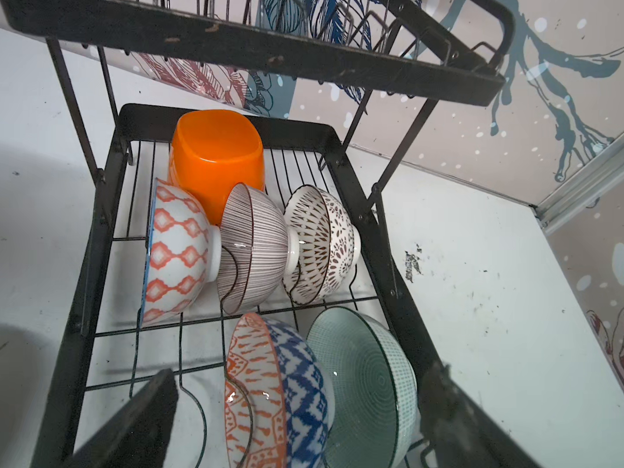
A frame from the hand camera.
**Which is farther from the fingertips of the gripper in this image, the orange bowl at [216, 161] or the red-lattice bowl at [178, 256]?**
The orange bowl.

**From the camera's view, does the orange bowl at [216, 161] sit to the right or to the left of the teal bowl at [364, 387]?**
Left.

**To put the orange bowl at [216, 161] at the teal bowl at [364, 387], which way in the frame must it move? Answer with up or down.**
Down.

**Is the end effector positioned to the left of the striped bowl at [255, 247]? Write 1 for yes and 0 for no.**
0

